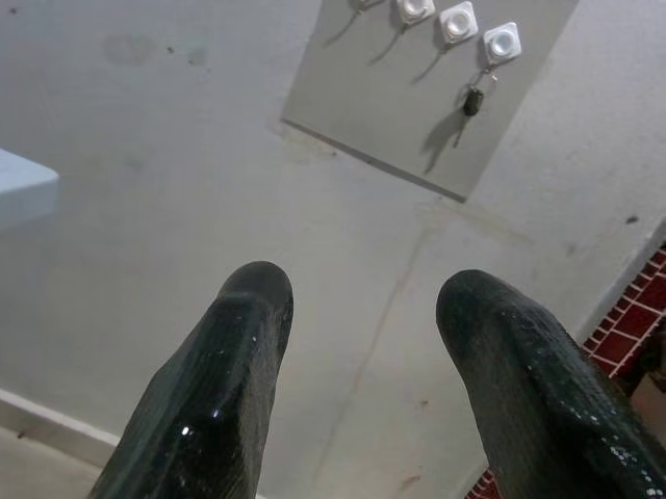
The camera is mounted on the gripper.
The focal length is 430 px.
Length of the straight line joining point [45, 399] and the key near [472, 100]? Use a full sentence. The actual distance between point [45, 399] and the key near [472, 100] is close to 97.0 cm.
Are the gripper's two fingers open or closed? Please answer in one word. Open
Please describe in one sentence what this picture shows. The picture shows a tilted view of a pale wall bearing a grey panel with a row of white hooks, from one of which a key with a dark head is suspended.
